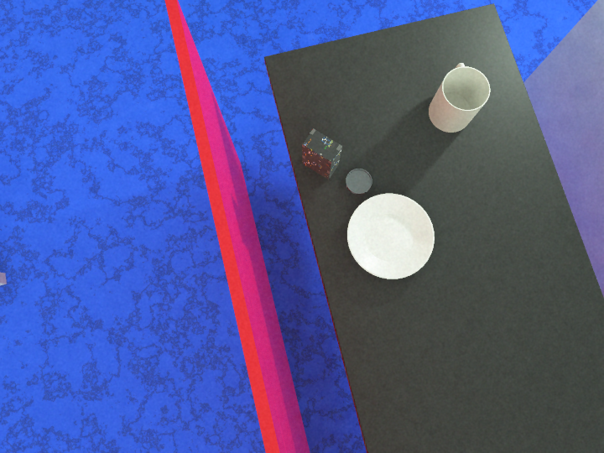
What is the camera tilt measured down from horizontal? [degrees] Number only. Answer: 78
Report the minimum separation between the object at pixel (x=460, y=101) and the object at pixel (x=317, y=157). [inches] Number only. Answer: 9.0
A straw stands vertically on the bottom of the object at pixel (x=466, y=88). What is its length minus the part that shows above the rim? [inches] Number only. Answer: 4.3
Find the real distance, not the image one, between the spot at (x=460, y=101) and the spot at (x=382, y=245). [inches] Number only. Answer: 14.6
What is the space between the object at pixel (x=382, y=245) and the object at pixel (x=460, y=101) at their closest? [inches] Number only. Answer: 7.1
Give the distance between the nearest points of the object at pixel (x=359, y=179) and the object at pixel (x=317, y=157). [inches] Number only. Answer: 1.1
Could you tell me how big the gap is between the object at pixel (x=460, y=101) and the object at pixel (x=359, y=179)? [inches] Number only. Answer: 7.3
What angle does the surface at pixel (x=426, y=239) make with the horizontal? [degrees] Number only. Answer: 34
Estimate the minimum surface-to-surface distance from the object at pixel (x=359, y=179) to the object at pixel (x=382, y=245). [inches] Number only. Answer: 1.0
